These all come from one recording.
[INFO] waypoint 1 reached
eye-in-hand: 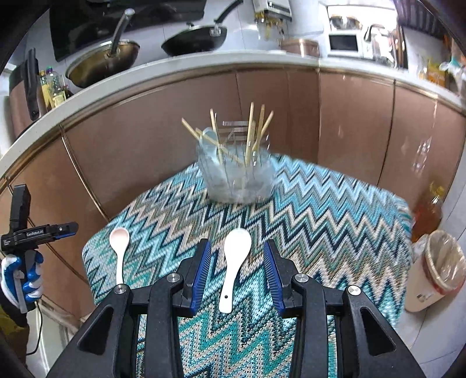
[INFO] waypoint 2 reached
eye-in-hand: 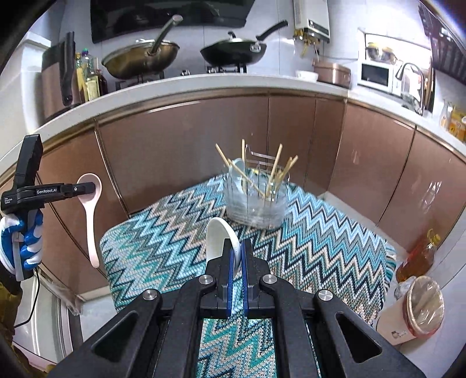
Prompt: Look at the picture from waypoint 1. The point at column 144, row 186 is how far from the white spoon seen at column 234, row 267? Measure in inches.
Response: Around 16 inches.

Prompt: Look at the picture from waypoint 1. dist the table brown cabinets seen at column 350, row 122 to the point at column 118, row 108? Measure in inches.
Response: I'd say 42 inches.

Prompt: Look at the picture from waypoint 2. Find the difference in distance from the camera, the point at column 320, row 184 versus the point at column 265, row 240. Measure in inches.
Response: Something like 27 inches.

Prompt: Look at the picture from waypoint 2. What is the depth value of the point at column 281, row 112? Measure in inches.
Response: Maybe 25 inches.

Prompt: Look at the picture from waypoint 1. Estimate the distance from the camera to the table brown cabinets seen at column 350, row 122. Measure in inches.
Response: Depth: 31 inches.

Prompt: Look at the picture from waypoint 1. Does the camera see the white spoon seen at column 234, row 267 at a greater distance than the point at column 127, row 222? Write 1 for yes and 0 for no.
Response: 0

